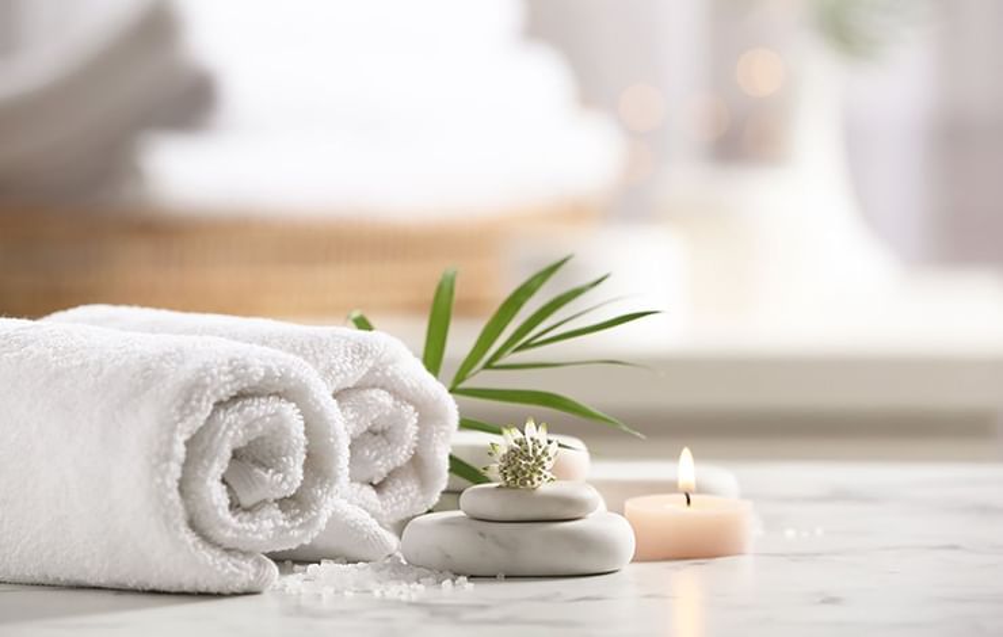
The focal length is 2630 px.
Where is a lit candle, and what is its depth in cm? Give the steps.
Location: (689, 521)
Opposite edges: (626, 518), (751, 523)
Size in the image = √((751 - 626)² + (523 - 518)²) = 125 px
Physical size ≈ 5.2 cm
Depth = focal length · physical size / size in the image = 2630 · 5.2 / 125 = 109.4 cm
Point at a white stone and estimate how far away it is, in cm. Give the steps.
Location: (518, 544)
Opposite edges: (401, 544), (632, 546)
Size in the image = √((632 - 401)² + (546 - 544)²) = 231 px
Physical size ≈ 9.1 cm
Depth = focal length · physical size / size in the image = 2630 · 9.1 / 231 = 103.6 cm
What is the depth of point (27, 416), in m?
1.017
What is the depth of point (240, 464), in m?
1.011
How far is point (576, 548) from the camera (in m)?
1.039
